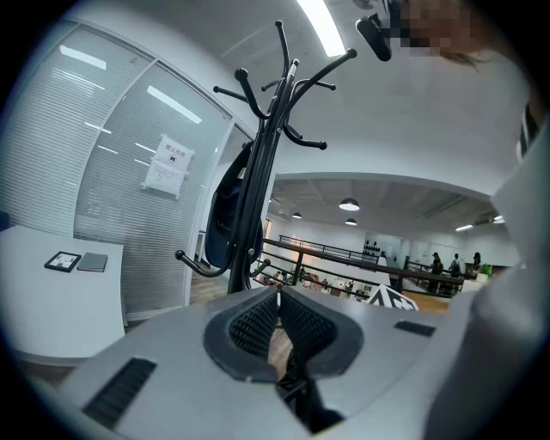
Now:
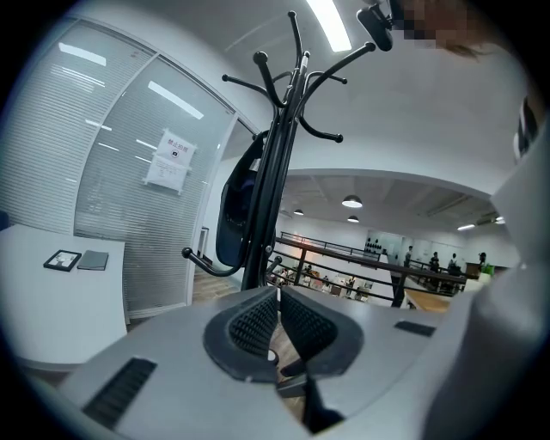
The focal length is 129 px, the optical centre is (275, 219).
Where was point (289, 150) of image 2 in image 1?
[270, 160]
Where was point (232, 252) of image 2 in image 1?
[220, 255]
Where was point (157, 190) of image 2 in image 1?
[155, 194]
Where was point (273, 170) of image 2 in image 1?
[256, 179]
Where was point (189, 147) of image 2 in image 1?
[186, 152]
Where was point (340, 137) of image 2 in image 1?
[324, 144]
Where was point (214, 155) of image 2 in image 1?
[212, 159]
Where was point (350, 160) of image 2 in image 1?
[346, 163]
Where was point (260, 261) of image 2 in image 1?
[244, 264]
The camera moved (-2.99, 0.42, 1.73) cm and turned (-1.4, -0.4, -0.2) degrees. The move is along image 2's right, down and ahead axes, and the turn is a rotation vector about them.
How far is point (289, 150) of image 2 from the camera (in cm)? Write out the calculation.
Match in image 1: (270, 160)
Lens distortion: small
Corrected for the turn = (270, 160) rotated by (1.4, 0.4, 0.2) degrees = (271, 156)
Disparity in x = 271 − 289 = -18 px
Pixels from centre = 271 − 275 = -4 px
Depth = (focal length × move right − pixels from centre × move ahead) ÷ disparity = (129 × (-2.99) − (-4) × 1.73) ÷ (-18) = (-385.71 − (-6.92)) ÷ (-18) = -378.79 ÷ (-18) = 21.0 cm
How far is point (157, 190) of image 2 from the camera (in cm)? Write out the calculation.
Match in image 1: (155, 194)
Lens distortion: too large to triangulate
Estimated depth ≈ 84.6 cm
